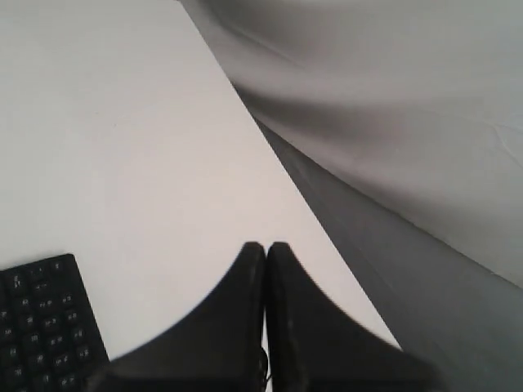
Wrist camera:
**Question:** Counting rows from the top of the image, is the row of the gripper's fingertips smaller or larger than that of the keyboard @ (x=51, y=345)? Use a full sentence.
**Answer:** The row number is smaller for the gripper's fingertips.

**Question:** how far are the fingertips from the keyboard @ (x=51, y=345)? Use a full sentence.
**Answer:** The keyboard sits 352 millimeters from the gripper's fingertips.

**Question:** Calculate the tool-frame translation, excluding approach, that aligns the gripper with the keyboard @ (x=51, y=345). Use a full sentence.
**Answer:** It's 196 millimeters to the left and 207 millimeters down.

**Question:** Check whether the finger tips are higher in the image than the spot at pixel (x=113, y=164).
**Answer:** No.

